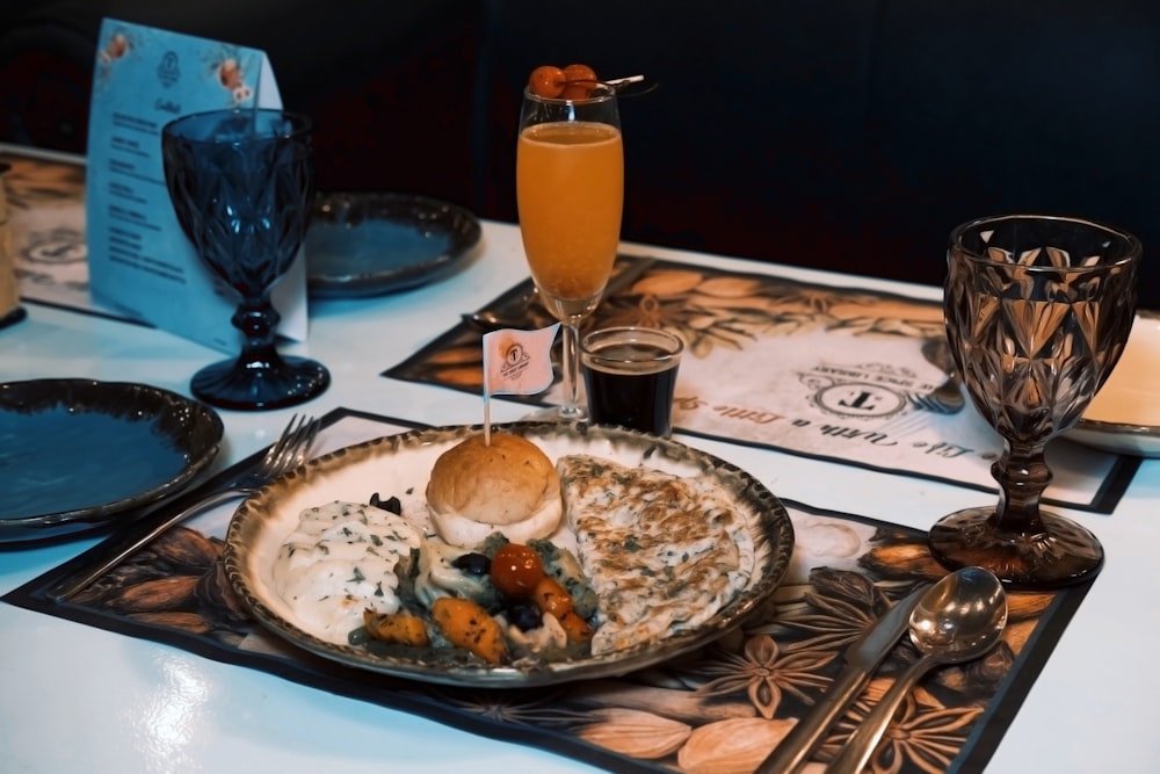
- Is the distance from the camera to the menu card smaller than the distance from the camera to the silver serving plate @ column 411, row 483? Yes or no?
- no
- distance from the silver serving plate @ column 411, row 483 to the blue goblet @ column 247, row 237? Report lengths in cm.
- 21.1 centimetres
- What distance is the fork @ column 232, row 489 from the camera at? Report lengths in cm.
- 103.8 centimetres
- Please report the distance between the lens and the blue goblet @ column 247, row 237. Report lengths in cm.
- 115.2 centimetres
- Distance from camera: which is greater, the spot at pixel column 877, row 216 or the spot at pixel column 1021, row 515?
- the spot at pixel column 877, row 216
- From where this photo was taken, how far away is the spot at pixel column 92, row 623? Report lengths in cm.
- 93.7 centimetres
